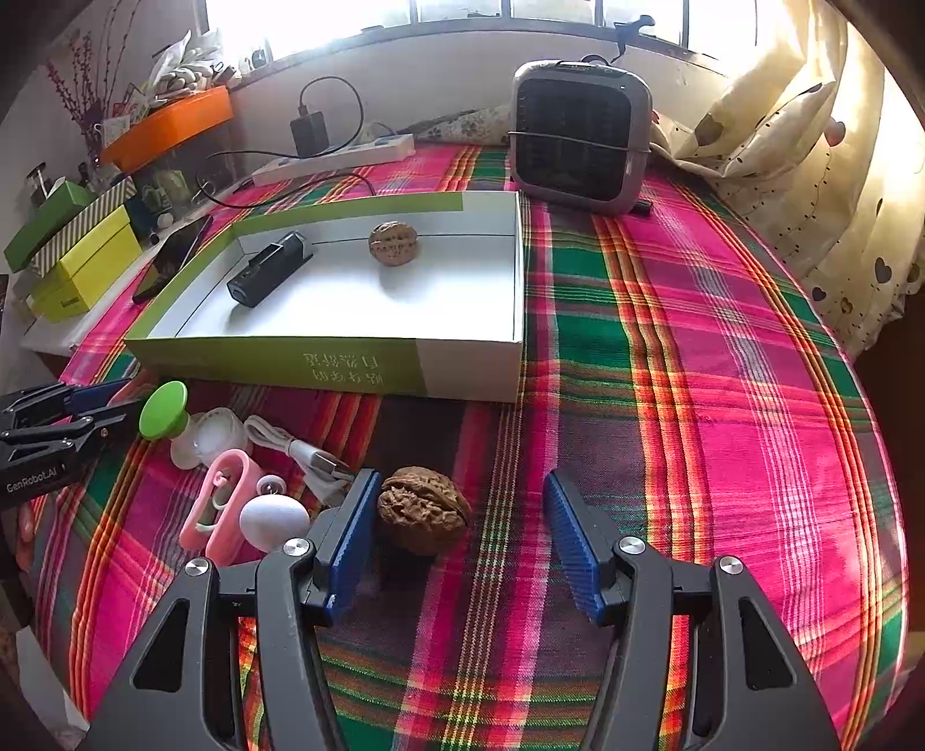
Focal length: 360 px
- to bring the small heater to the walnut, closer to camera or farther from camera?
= closer
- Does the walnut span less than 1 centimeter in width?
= No.
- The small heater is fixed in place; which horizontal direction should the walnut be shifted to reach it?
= right
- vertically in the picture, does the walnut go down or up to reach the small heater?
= up
